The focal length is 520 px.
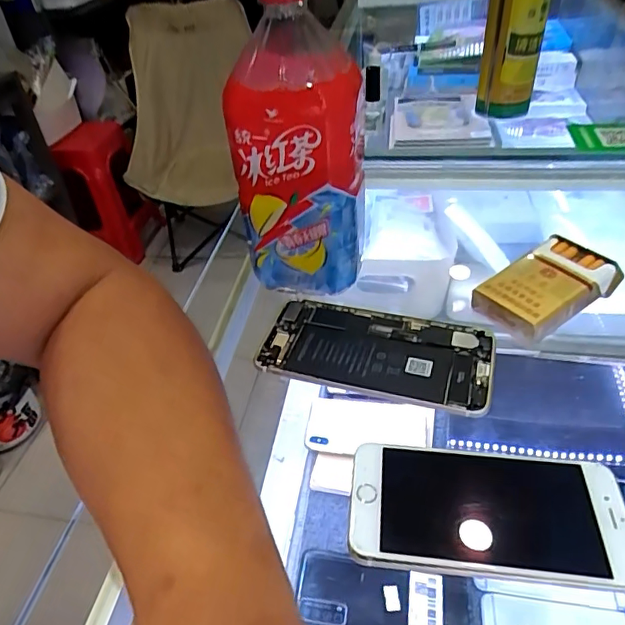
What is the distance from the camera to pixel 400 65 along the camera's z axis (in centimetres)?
142.5

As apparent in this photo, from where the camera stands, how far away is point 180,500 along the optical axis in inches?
8.46

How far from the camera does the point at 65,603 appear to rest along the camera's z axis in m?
0.909

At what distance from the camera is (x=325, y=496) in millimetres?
570

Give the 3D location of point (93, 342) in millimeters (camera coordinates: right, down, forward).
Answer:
(-118, 16, 275)

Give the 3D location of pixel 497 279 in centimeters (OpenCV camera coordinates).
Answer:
(13.5, -2.4, 37.9)

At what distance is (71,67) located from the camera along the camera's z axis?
1.878m

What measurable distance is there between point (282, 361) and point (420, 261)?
0.388m

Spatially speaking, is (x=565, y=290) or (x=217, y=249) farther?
(x=217, y=249)

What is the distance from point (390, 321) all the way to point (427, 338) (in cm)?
3.0

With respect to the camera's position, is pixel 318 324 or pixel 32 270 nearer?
pixel 32 270

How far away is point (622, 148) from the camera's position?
1.841ft

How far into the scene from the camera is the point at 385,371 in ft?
1.126

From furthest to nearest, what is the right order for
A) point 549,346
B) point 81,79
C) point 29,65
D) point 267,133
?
point 81,79 > point 29,65 > point 549,346 > point 267,133

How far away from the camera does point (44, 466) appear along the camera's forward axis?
137.0 centimetres

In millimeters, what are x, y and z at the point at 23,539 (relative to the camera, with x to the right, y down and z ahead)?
(-704, 555, 1237)

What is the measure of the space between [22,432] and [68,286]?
52.11 inches

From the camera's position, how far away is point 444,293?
2.380ft

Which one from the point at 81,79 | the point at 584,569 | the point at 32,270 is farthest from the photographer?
the point at 81,79

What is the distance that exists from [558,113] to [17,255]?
1.207m

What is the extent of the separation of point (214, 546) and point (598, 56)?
60.73 inches

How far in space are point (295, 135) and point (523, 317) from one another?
194 millimetres

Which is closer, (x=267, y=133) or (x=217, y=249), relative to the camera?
(x=267, y=133)
